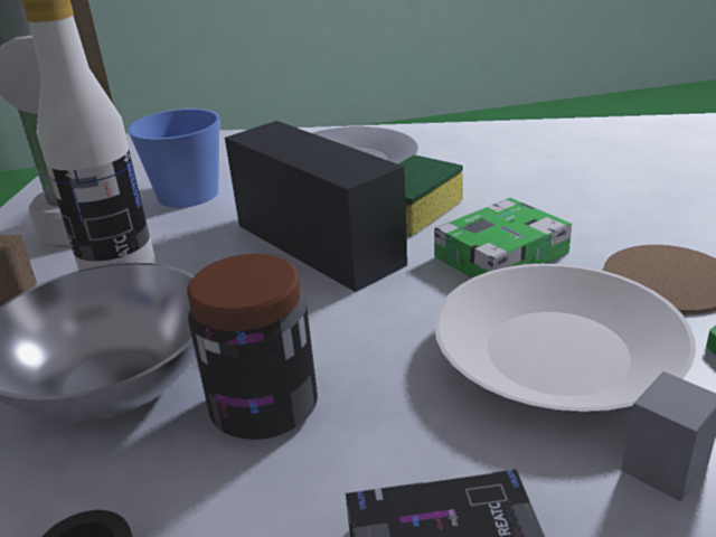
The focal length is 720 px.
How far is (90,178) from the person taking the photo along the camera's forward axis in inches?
20.29

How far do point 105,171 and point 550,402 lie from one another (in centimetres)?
34.5

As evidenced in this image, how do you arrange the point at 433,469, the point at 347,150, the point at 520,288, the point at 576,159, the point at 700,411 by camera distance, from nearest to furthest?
1. the point at 700,411
2. the point at 433,469
3. the point at 520,288
4. the point at 347,150
5. the point at 576,159

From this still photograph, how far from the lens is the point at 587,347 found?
1.562 feet

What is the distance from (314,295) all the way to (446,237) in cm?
11.6

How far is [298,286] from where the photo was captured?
40.1cm

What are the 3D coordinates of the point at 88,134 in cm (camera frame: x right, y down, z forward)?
(-18.9, -9.4, 50.2)

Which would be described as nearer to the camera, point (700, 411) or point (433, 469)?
point (700, 411)

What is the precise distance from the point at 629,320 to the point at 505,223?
13.7 cm

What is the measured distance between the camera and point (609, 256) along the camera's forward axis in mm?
583

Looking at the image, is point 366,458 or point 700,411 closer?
point 700,411

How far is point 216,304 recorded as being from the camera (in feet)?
1.252

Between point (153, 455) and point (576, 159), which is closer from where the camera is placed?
point (153, 455)

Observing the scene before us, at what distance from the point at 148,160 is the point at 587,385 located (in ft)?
1.510

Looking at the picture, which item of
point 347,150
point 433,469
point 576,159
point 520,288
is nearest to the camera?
point 433,469

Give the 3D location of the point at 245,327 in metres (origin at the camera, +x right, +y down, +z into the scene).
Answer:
(-0.060, 0.031, 0.382)

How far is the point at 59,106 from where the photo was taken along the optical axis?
0.495 meters

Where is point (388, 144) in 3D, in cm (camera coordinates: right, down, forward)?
(3.5, -13.9, 80.7)

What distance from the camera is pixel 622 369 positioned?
45.4 centimetres

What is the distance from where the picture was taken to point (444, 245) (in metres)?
0.583

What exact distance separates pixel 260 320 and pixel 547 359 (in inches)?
7.80

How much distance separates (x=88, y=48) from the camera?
204.8 centimetres

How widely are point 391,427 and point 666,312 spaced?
0.661 feet
